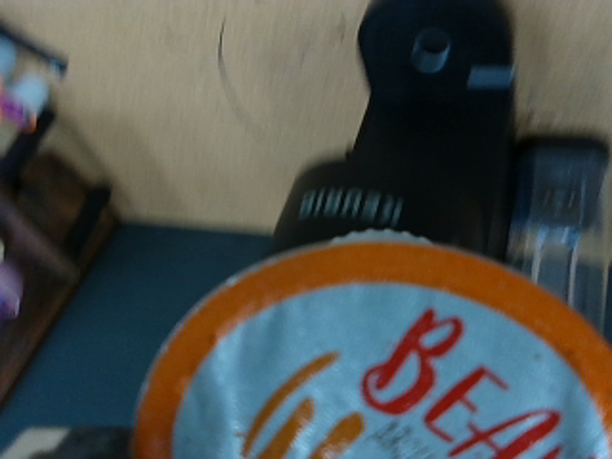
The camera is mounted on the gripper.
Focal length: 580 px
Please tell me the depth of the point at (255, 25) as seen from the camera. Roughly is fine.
about 53 cm
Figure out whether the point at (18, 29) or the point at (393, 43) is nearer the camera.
the point at (393, 43)
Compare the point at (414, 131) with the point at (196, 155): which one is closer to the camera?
the point at (414, 131)
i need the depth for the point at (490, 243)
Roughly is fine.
about 39 cm
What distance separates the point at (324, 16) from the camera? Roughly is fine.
about 49 cm
